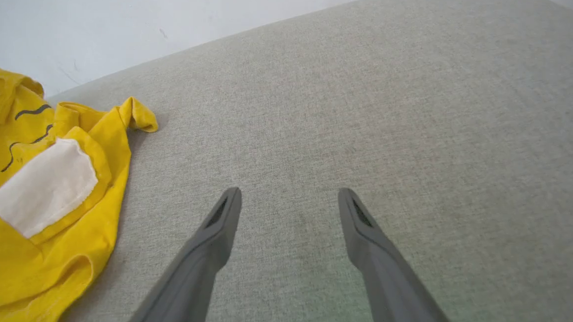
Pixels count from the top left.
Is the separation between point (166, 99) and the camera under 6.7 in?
No
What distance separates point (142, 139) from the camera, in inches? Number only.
8.1
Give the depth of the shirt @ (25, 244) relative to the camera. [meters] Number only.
0.147
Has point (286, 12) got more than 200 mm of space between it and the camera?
Yes
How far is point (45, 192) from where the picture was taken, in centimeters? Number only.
15.5
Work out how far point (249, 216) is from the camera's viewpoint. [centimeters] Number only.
14.3
